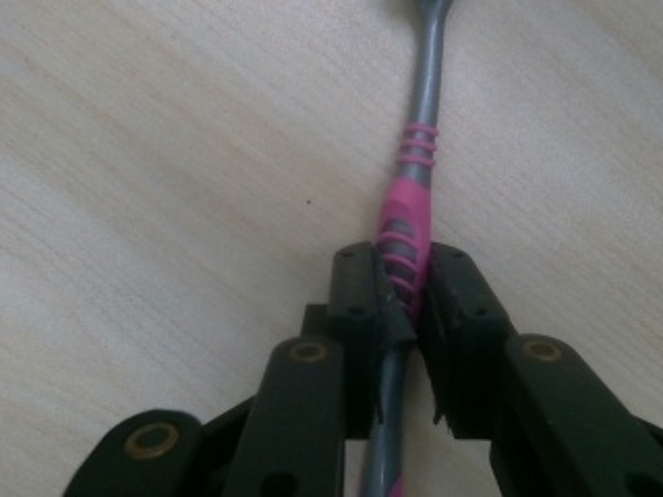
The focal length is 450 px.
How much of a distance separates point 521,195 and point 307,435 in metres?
0.083

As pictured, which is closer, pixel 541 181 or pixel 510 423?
pixel 510 423

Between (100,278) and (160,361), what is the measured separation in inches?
1.03

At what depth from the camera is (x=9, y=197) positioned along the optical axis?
0.115 metres

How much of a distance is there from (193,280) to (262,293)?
0.69 inches

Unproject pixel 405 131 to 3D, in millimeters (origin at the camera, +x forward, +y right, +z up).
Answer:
(108, 18, 28)

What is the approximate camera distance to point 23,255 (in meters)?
0.117

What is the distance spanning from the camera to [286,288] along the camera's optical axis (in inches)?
4.56

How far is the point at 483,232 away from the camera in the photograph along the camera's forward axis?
0.111m

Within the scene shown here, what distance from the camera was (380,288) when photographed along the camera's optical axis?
0.285ft

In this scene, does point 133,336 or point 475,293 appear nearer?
point 475,293

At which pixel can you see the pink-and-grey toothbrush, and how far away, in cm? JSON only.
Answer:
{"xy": [415, 195], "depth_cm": 9.5}

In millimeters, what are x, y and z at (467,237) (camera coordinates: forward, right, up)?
(112, 34, 3)

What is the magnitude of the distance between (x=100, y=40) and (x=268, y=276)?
0.226ft

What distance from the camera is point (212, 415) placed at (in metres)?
0.121

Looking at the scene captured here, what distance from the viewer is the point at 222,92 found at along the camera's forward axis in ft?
0.361

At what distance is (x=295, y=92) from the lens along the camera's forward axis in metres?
0.109
